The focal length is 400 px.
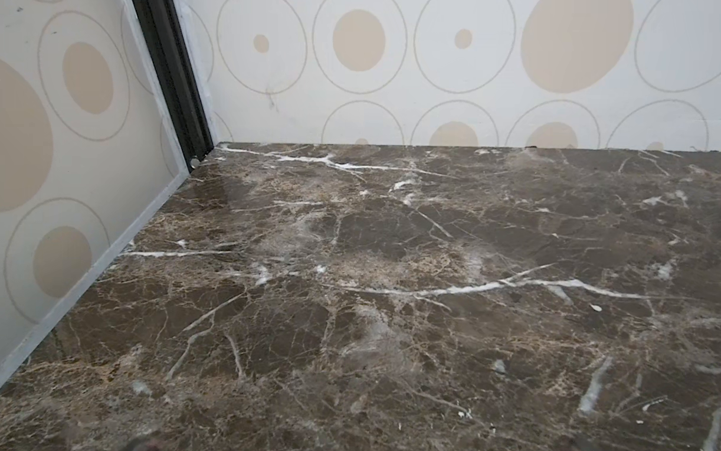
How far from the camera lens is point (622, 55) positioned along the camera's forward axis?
414mm

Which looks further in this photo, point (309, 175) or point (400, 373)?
point (309, 175)

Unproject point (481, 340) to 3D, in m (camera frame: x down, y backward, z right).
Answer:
(0.066, -0.242, 0.074)

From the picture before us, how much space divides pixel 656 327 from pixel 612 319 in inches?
0.97

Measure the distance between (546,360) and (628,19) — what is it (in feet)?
1.15

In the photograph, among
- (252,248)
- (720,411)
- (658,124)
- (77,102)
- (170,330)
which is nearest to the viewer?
(720,411)

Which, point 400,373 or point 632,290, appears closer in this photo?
point 400,373

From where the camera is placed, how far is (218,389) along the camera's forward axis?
0.23 meters

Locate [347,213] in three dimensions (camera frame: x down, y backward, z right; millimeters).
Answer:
(-9, -353, -12)

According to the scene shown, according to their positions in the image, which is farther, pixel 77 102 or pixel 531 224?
pixel 77 102

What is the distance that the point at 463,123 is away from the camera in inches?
18.54

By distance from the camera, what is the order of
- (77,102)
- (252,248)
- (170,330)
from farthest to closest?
(77,102), (252,248), (170,330)

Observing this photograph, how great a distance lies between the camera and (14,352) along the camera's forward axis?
303 millimetres

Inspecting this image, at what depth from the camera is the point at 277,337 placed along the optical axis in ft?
0.82

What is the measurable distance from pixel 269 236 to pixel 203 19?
269 millimetres

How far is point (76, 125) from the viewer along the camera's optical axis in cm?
35.7

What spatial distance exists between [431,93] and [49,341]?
0.41 metres

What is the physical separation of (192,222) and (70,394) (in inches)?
6.26

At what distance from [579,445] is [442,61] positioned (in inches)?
14.38

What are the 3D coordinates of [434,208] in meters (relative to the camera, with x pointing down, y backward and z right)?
(-0.013, -0.352, 0.065)

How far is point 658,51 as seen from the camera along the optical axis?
40.8 centimetres

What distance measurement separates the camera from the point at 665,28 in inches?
15.58

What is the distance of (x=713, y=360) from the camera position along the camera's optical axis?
224 mm
